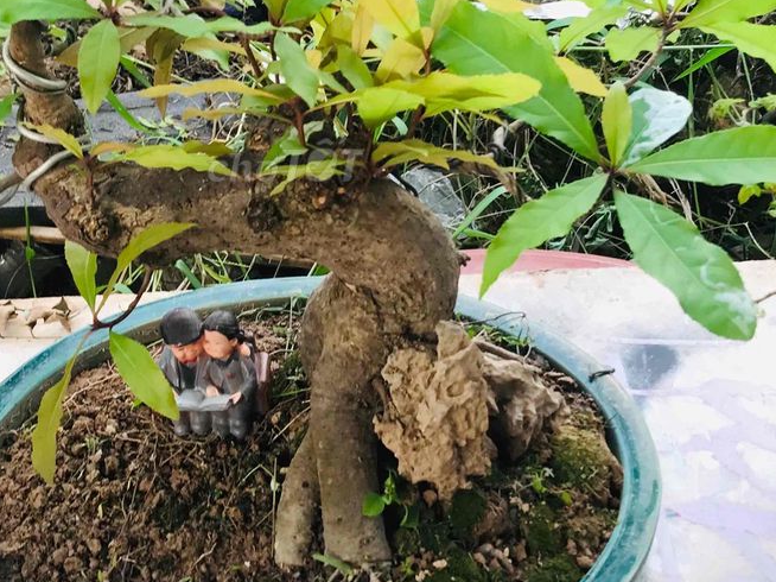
How much distance lies between the porous rock at (437, 411) and the ceramic figurine at (182, 360), point to point, in cm?
Answer: 14 centimeters
I'd like the distance from the camera to the figurine wearing hat at (229, 373). Report lengths in cm.
Answer: 81 centimeters
Could you estimate how far the ceramic figurine at (182, 360) is from the camera, in cm?
Answer: 81 centimeters
